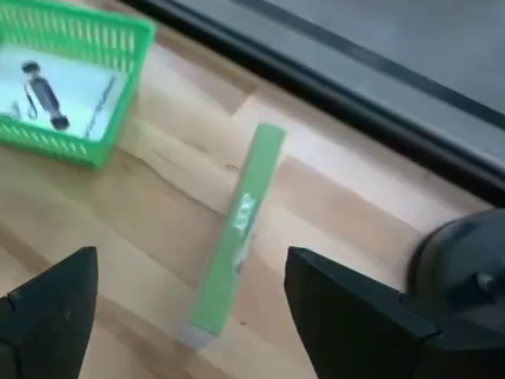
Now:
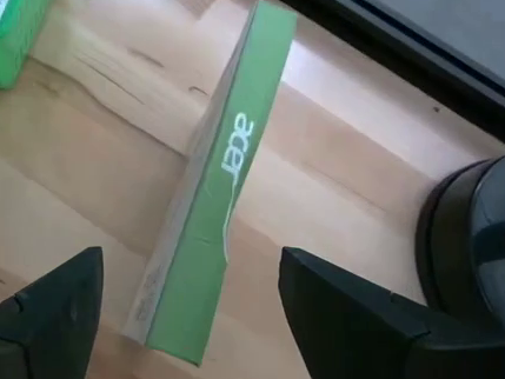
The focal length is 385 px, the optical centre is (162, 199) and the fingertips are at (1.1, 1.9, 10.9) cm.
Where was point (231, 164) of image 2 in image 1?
[240, 223]
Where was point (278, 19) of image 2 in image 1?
[271, 132]
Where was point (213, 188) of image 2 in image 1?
[228, 238]
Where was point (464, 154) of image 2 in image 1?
[448, 211]
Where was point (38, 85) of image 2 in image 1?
[120, 166]
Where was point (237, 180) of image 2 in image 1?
[243, 233]
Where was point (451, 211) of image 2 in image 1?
[431, 258]
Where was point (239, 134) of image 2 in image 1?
[245, 206]
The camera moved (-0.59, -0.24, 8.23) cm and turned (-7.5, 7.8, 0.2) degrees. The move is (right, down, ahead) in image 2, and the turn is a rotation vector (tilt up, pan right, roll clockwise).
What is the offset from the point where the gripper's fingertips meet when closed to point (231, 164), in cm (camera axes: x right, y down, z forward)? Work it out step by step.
Same point in image 1: (240, 223)
Lens distortion: small
Without the rotation = (240, 223) rotated by (7.5, -7.8, -0.2) degrees = (187, 172)
Parallax in x = 187 - 231 = -44 px
Pixels from centre = 187 - 162 = 25 px
Depth = (focal length * move right - pixels from centre * move ahead) / parallax = (385 * (-0.59) - 25 * 8.23) / (-44) = (-227.15 - 205.75) / (-44) = -432.9 / (-44) = 9.8 cm
Right of the camera = (x - centre x) * depth / focal length = (231 - 162) * 9.8 / 385 = 1.8 cm
Down from the camera = (y - centre y) * depth / focal length = (164 - 199) * 9.8 / 385 = -0.9 cm
From the fingertips = (right, down, depth) - fingertips = (1.8, -0.9, 9.8) - (1.1, 1.9, 10.9) = (0.7, -2.8, -1.1) cm
Is that point where the fingertips would close? no
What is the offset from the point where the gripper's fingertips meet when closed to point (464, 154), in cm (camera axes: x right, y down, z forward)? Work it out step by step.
Same point in image 1: (448, 211)
Lens distortion: small
Without the rotation = (448, 211) rotated by (7.5, -7.8, -0.2) degrees = (375, 161)
Parallax in x = 375 - 464 = -89 px
Pixels from centre = 375 - 162 = 213 px
Depth = (focal length * move right - pixels from centre * move ahead) / parallax = (385 * (-0.59) - 213 * 8.23) / (-89) = (-227.15 - 1752.99) / (-89) = -1980.14 / (-89) = 22.2 cm
Right of the camera ≈ 17.7 cm
Down from the camera ≈ -2.6 cm
From the fingertips = (right, down, depth) - fingertips = (17.7, -2.6, 22.2) - (1.1, 1.9, 10.9) = (16.6, -4.5, 11.3) cm
Is that point where the fingertips would close? no
